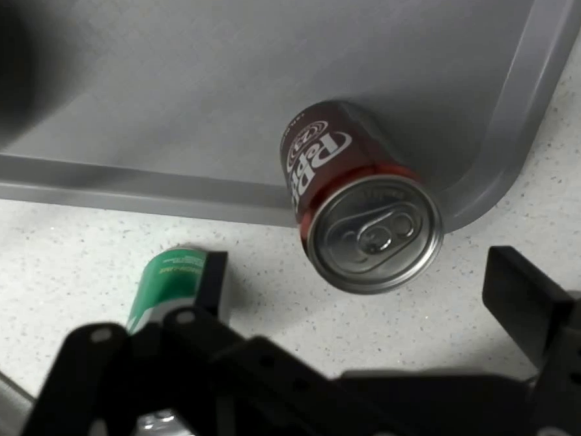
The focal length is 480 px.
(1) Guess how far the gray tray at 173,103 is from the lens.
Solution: About 257 mm
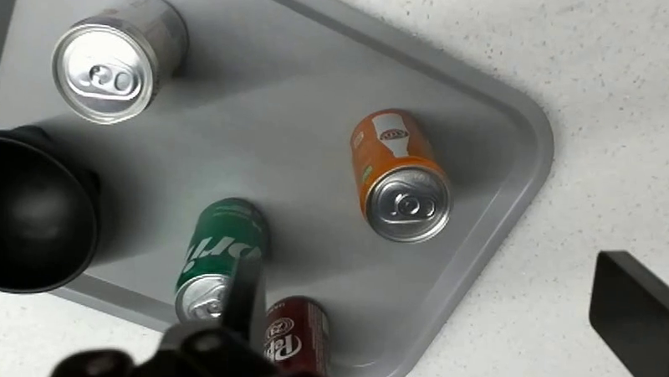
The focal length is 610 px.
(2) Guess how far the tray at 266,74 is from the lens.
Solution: About 438 mm
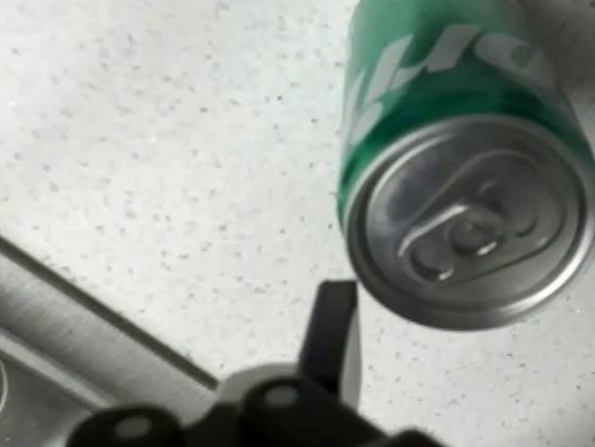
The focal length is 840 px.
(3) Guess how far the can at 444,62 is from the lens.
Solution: About 171 mm
